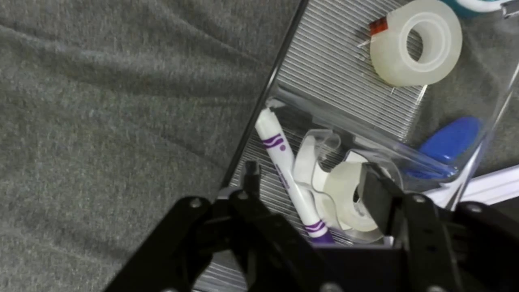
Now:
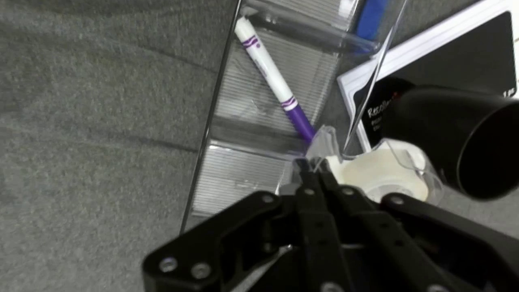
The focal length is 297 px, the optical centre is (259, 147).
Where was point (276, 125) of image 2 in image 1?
hidden
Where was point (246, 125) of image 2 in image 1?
hidden
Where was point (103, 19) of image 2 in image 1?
[127, 96]
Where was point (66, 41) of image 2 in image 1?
[71, 115]
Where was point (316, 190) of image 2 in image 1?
on the gripper
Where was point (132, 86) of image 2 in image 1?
[138, 183]
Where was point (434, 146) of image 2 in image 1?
out of view
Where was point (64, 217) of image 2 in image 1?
out of view
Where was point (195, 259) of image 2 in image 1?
on the gripper
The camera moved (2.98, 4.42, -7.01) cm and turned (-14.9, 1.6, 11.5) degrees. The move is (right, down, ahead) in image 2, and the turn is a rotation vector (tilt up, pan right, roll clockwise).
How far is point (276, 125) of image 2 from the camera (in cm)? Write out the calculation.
Same point in image 1: hidden, so can't triangulate
Depth by eye ≈ 31.7 cm
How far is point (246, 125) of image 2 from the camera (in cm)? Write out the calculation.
Same point in image 1: hidden, so can't triangulate
Depth by eye ≈ 30.8 cm
